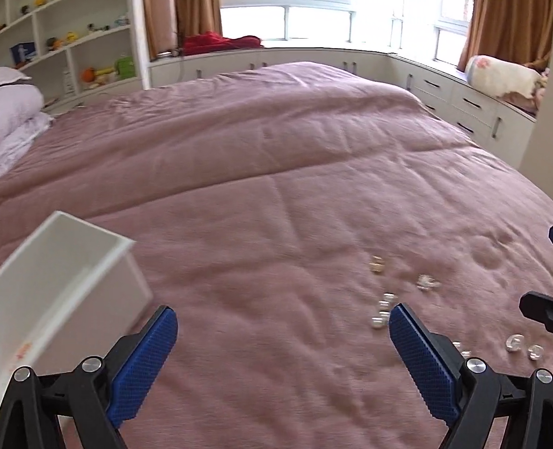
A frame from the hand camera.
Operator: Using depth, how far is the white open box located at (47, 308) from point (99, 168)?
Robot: About 33.3 centimetres
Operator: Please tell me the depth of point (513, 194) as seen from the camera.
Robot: About 42.5 centimetres
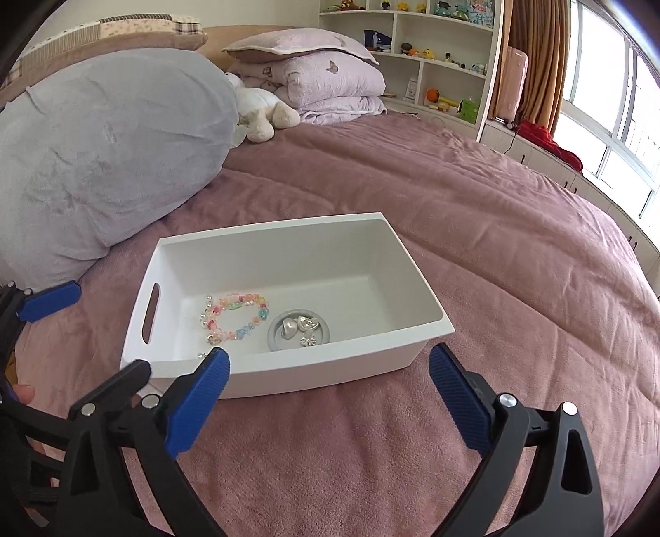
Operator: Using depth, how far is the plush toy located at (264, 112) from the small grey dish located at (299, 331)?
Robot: About 73.1 centimetres
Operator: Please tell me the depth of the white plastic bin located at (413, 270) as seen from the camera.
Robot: About 25.1 centimetres
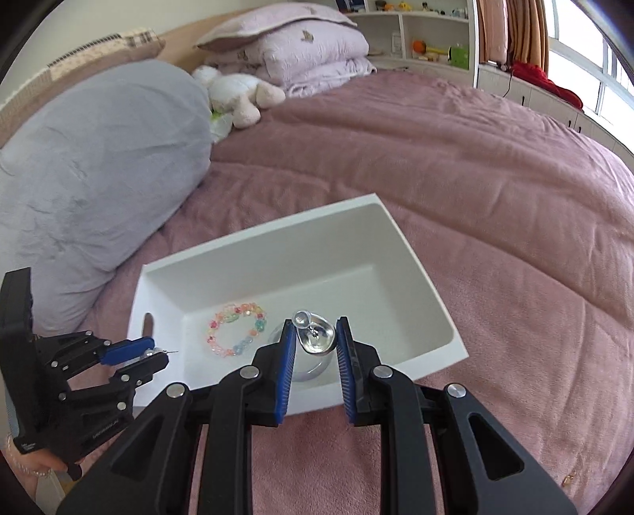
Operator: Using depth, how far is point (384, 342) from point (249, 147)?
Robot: About 52.6 centimetres
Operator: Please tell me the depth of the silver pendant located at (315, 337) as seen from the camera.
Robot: About 13.2 centimetres
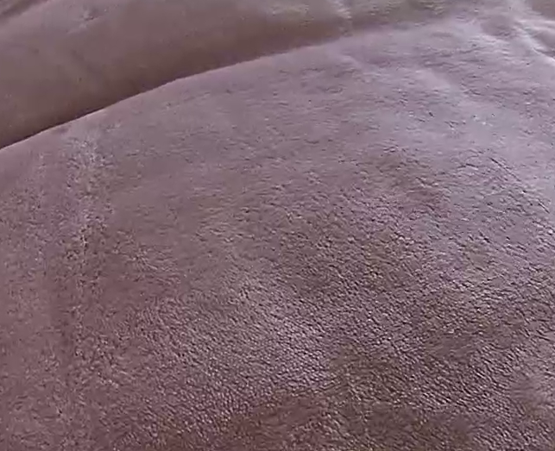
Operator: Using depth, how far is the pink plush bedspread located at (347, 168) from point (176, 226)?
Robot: About 6.5 centimetres
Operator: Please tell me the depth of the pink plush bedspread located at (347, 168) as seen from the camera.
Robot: About 19.5 centimetres
